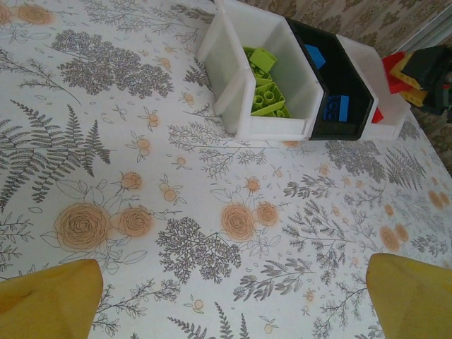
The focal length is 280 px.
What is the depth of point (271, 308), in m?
0.267
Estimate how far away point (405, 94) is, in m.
0.431
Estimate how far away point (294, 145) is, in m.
0.402
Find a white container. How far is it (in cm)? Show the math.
Location: (241, 25)
Endpoints: (197, 56), (320, 98)
Size in pixels = √((320 − 197)² + (98 − 56)²) = 130 px
Real size ≈ 17.7 cm
Depth = focal length × real size ÷ size in pixels = 280 × 17.7 ÷ 130 = 38.1 cm
